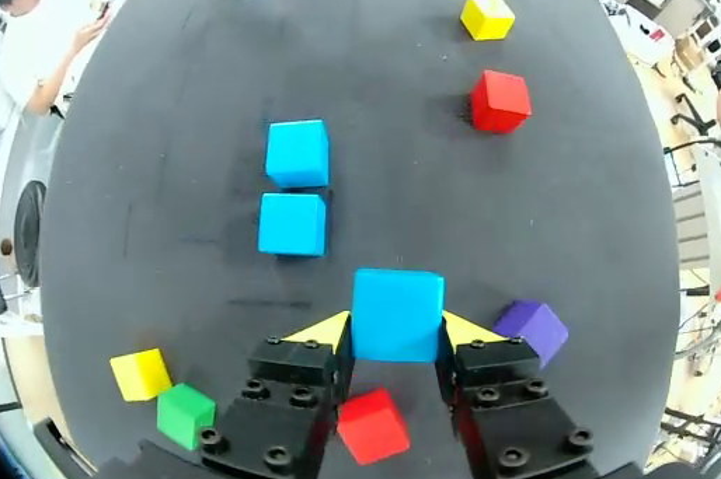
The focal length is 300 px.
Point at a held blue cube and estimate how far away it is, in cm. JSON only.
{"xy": [397, 311], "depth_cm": 9.4}
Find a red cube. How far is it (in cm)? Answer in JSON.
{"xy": [373, 426], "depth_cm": 12.0}
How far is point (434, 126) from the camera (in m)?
0.19
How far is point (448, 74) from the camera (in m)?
0.20
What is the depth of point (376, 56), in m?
0.20
